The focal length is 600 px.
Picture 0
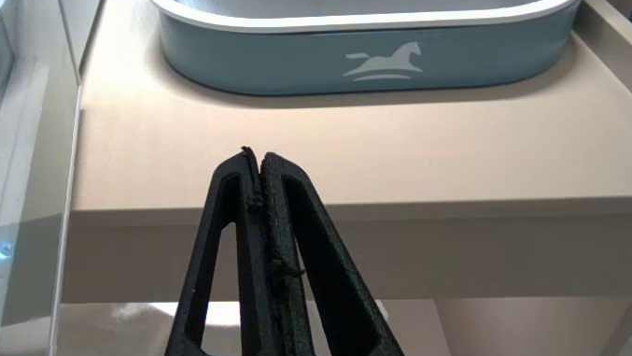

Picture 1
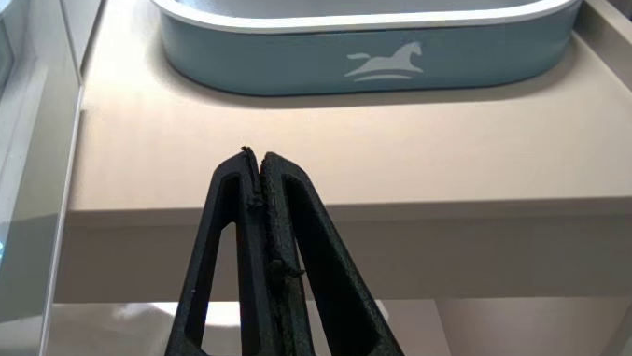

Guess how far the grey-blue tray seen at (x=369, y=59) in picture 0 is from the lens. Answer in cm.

Roughly 45.6 cm.

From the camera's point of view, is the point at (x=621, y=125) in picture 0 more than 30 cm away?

Yes.

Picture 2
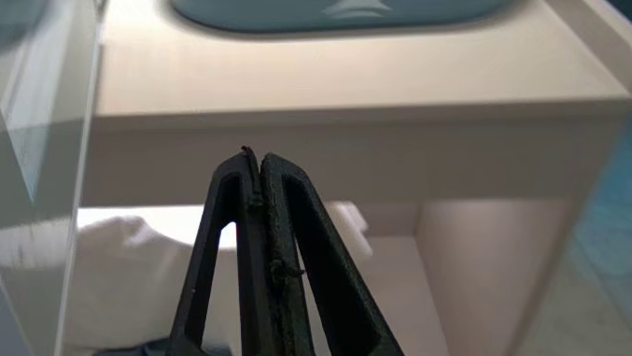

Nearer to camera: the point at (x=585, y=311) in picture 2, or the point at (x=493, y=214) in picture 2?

The point at (x=493, y=214) in picture 2.

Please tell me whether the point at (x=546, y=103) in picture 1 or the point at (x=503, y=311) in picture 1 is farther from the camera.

The point at (x=503, y=311) in picture 1.

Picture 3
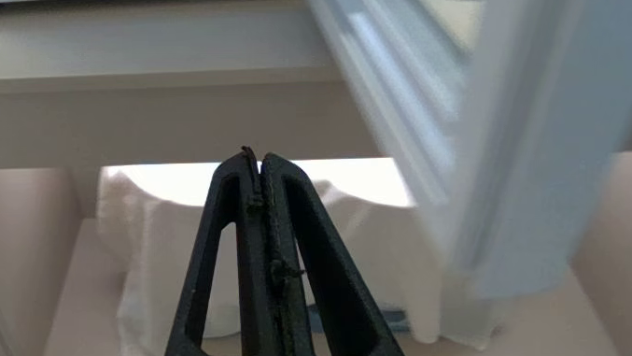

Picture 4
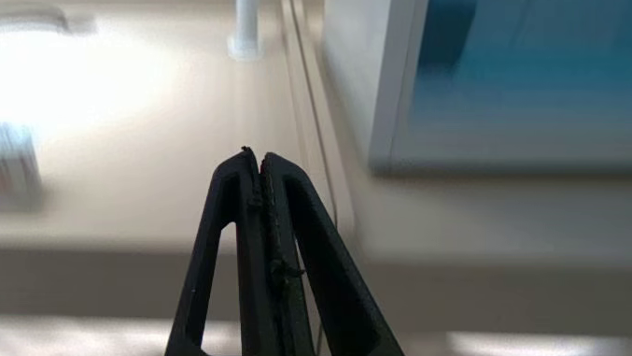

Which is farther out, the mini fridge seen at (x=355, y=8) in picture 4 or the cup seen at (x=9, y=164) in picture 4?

The mini fridge.

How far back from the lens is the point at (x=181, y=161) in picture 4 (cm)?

Roughly 60.1 cm.

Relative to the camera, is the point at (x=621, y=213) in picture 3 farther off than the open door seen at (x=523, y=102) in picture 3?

Yes.

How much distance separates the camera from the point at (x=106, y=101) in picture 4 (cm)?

Roughly 71.7 cm.

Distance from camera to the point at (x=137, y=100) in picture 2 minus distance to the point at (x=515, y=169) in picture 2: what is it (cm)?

Roughly -8.1 cm.

